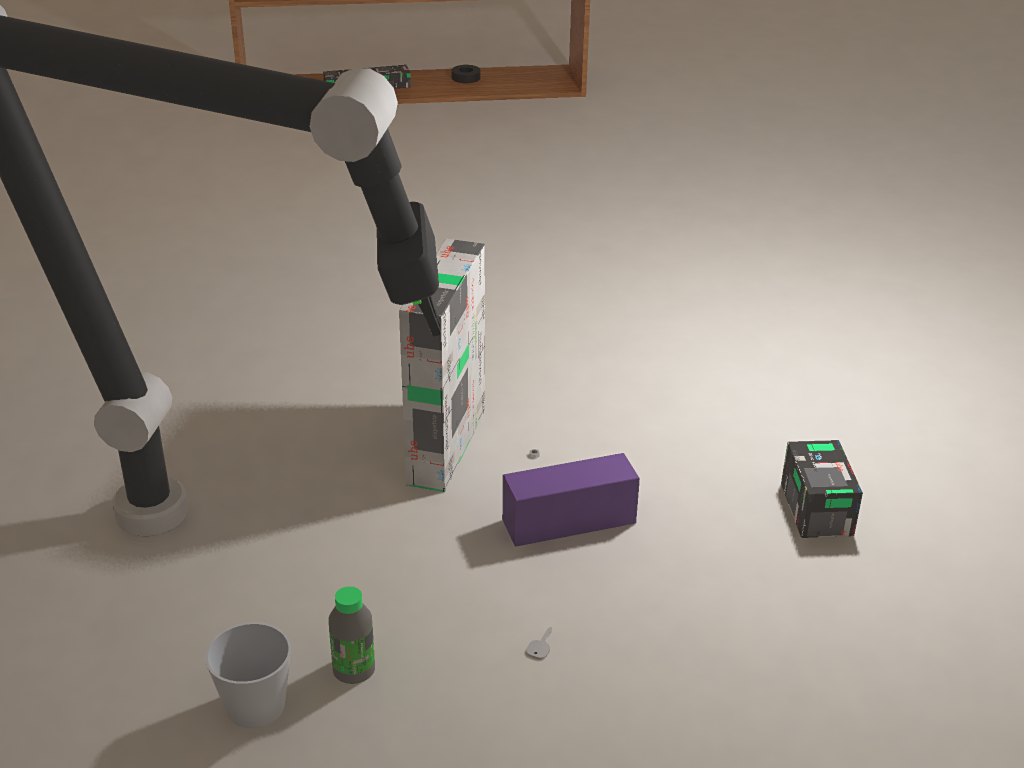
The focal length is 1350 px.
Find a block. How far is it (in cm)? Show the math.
Position in the image: (569, 499)
Endpoints: (502, 511), (638, 487)
Apparent size = sqrt((638 - 502)^2 + (511 - 487)^2) = 138 px
Actual size ≈ 17.8 cm
Distance = focal length * actual size / apparent size = 1350 * 17.8 / 138 = 174.1 cm
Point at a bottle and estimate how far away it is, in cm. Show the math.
Position in the image: (351, 637)
Endpoints: (330, 636), (372, 633)
Apparent size = sqrt((372 - 330)^2 + (636 - 633)^2) = 42 px
Actual size ≈ 4.6 cm
Distance = focal length * actual size / apparent size = 1350 * 4.6 / 42 = 147.9 cm
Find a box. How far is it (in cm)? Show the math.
Position in the image: (444, 368)
Endpoints: (442, 244), (442, 491)
Apparent size = 491 - 244 = 247 px
Actual size ≈ 33.1 cm
Distance = focal length * actual size / apparent size = 1350 * 33.1 / 247 = 180.9 cm
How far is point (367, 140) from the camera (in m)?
1.335
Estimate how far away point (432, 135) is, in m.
2.795
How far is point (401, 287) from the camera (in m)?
1.410
